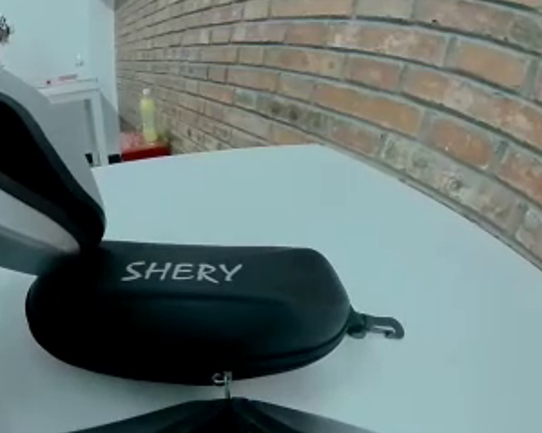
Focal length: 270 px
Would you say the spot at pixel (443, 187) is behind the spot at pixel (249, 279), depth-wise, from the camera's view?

yes

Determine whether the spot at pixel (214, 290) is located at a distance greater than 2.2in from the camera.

yes

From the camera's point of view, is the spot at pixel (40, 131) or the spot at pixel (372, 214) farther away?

the spot at pixel (372, 214)

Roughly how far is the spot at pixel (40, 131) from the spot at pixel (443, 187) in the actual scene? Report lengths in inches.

19.0in

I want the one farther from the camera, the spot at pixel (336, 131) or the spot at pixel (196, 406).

the spot at pixel (336, 131)

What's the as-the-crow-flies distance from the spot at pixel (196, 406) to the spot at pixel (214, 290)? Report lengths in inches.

1.8in

